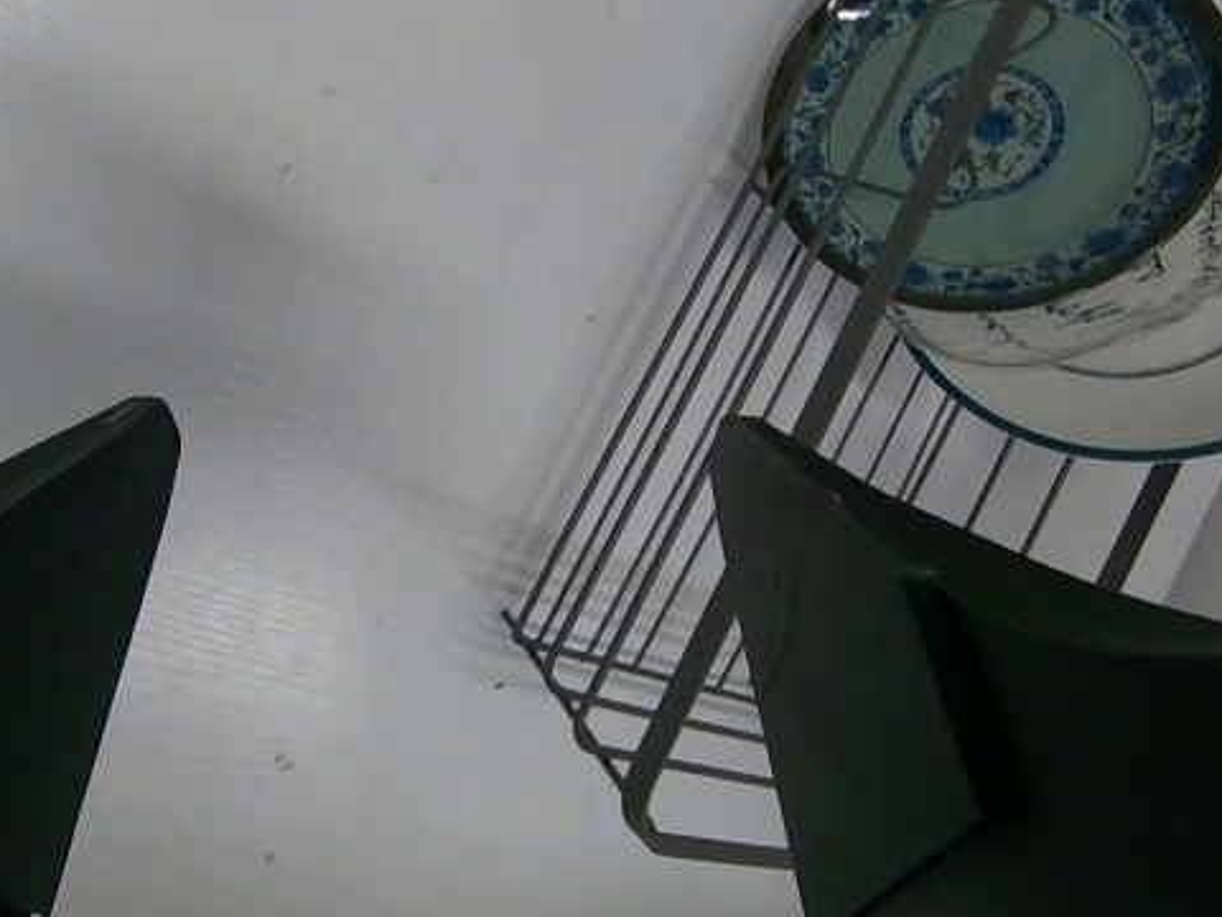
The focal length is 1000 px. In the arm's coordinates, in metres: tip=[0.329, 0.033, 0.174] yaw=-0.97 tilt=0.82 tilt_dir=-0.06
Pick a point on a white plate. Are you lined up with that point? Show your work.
White plate: at (1192, 306)
Where the gripper would land if it went straight down: (140, 245)
Gap right in the image ≈ 0.323 m
Gap up in the image ≈ -0.032 m
Image right, in the arm's axes = (cos(yaw), sin(yaw)) = (cos(-0.97), sin(-0.97)) = (0.565, -0.825)
Image up, in the arm's axes = (-sin(yaw), cos(yaw)) = (0.825, 0.565)
Move = gap right × image right + gap up × image up = 0.323 × (0.565, -0.825) + (-0.032) × (0.825, 0.565) = (0.156, -0.285) m
Target = tip + move = (0.329, 0.033) + (0.156, -0.285) = (0.485, -0.252) m
Distance to move = √(0.156² + (-0.285)²) = 0.325 m
Lined up (within 0.02 m)? 0.325 ≥ 0.02, so no
